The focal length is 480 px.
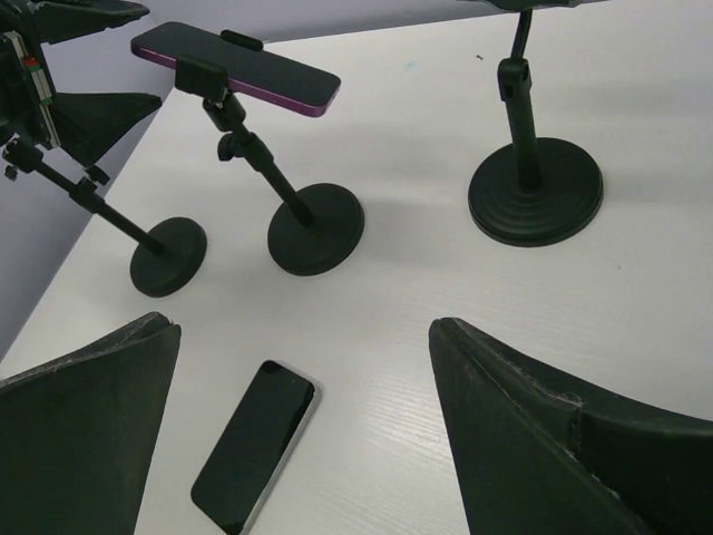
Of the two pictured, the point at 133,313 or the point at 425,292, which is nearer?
the point at 425,292

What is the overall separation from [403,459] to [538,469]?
32.4 cm

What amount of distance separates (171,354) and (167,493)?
1.246 ft

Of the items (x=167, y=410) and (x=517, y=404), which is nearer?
(x=517, y=404)

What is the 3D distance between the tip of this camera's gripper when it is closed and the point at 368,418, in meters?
0.29

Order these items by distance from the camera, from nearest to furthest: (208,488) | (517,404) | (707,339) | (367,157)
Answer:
(517,404) → (707,339) → (208,488) → (367,157)

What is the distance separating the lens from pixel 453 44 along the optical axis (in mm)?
597

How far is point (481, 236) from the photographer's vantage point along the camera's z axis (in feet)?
1.50

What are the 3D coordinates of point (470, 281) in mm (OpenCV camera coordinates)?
(100, 12, 440)

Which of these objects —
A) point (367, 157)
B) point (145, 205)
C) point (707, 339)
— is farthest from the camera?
point (145, 205)

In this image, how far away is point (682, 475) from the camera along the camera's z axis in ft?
0.18

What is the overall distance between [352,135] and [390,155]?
2.65 inches

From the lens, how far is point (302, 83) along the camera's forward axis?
0.35 meters

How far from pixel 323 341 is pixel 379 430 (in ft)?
0.33

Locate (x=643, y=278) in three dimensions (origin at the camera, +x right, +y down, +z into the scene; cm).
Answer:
(21.9, 0.8, 39.0)

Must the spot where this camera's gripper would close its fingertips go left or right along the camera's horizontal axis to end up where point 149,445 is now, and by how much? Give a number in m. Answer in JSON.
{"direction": "left", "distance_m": 0.038}

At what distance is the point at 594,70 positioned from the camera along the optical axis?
0.50 metres

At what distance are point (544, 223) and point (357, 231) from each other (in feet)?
0.58

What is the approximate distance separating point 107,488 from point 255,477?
348 mm

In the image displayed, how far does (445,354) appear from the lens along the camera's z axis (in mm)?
139

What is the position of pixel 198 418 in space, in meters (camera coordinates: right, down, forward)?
(-0.159, 0.152, 0.471)

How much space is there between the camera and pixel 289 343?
47.6 cm

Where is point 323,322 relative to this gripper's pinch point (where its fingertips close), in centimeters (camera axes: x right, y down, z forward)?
(-1.6, 3.7, 32.5)

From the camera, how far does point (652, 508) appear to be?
0.06 metres

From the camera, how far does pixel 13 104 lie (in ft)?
0.96

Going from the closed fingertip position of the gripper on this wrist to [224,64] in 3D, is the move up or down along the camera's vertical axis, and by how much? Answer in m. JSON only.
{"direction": "up", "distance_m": 0.161}

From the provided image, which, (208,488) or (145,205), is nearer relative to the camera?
(208,488)
